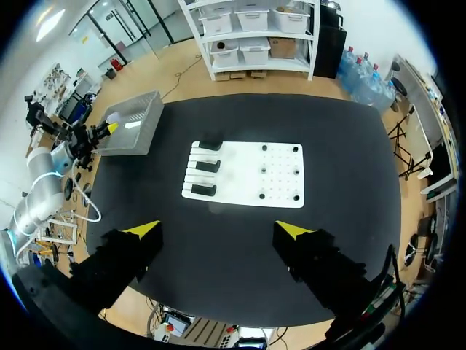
Does the white board surpass 0.1 meters in width? (Y/N) -> Y.
